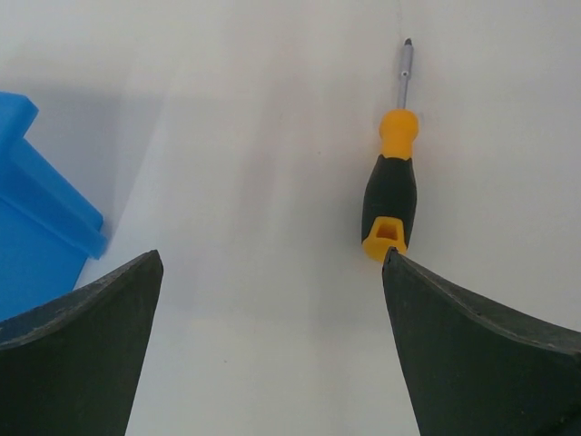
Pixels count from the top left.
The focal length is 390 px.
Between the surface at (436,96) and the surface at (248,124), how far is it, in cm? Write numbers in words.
Fifteen centimetres
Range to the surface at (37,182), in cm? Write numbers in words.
Nineteen centimetres
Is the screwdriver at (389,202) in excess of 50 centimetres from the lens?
No
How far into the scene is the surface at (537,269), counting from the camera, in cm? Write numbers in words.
Twenty-five centimetres
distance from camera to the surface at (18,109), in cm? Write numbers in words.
Seventeen centimetres
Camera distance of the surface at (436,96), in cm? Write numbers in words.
Thirty centimetres
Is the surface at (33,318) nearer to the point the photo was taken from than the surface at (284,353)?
Yes
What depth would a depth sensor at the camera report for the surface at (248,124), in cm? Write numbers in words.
Thirty centimetres
